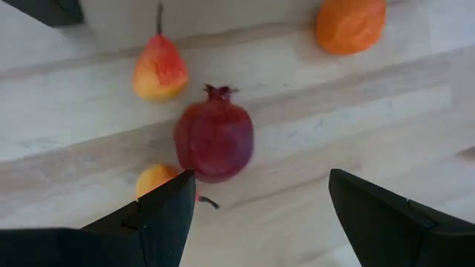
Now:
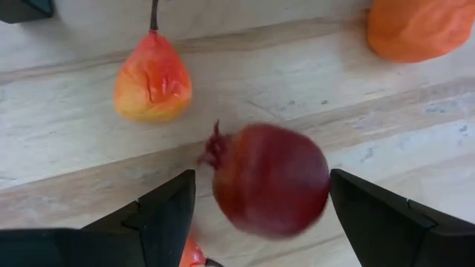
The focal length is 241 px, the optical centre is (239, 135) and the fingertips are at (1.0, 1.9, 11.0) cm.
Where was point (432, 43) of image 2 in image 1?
[354, 42]
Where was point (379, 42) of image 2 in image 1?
[322, 40]
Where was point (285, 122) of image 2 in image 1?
[256, 99]
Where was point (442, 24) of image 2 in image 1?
[359, 29]
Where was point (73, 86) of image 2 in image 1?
[101, 73]
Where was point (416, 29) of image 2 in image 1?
[343, 33]
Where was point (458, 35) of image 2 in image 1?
[371, 37]
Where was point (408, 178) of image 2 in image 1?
[349, 142]
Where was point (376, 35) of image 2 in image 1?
[320, 35]
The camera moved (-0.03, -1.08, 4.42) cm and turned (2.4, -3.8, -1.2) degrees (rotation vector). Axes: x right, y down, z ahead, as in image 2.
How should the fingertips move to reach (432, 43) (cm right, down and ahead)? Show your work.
Same point in image 1: (354, 42)
Lens distortion: small
With the camera's turn undone = (354, 42) rotated by (-2.4, 3.8, 1.2) degrees = (374, 53)
Shift in x = 374 - 432 = -58 px
Pixels from centre = 374 - 239 = 135 px
Depth = (focal length × move right - pixels from centre × move ahead) / shift = (241 × (-0.03) - 135 × 4.42) / (-58) = (-7.23 - 596.7) / (-58) = -603.93 / (-58) = 10.4 cm
Right of the camera = (x - centre x) × depth / focal length = (432 - 239) × 10.4 / 241 = 8.3 cm
Down from the camera = (y - centre y) × depth / focal length = (43 - 135) × 10.4 / 241 = -4.0 cm
Offset = (right, down, depth) - fingertips = (8.3, -4.0, 10.4) - (1.0, 1.9, 11.0) = (7.3, -5.9, -0.6) cm
Between the fingers? no
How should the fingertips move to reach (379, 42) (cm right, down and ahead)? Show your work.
Same point in image 1: (322, 40)
Lens distortion: small
With the camera's turn undone = (322, 40) rotated by (-2.4, 3.8, 1.2) degrees = (341, 51)
Shift in x = 341 - 379 = -38 px
Pixels from centre = 341 - 239 = 102 px
Depth = (focal length × move right - pixels from centre × move ahead) / shift = (241 × (-0.03) - 102 × 4.42) / (-38) = (-7.23 - 450.84) / (-38) = -458.07 / (-38) = 12.1 cm
Right of the camera = (x - centre x) × depth / focal length = (379 - 239) × 12.1 / 241 = 7.0 cm
Down from the camera = (y - centre y) × depth / focal length = (42 - 135) × 12.1 / 241 = -4.7 cm
Offset = (right, down, depth) - fingertips = (7.0, -4.7, 12.1) - (1.0, 1.9, 11.0) = (6.0, -6.6, 1.1) cm
Between the fingers? no
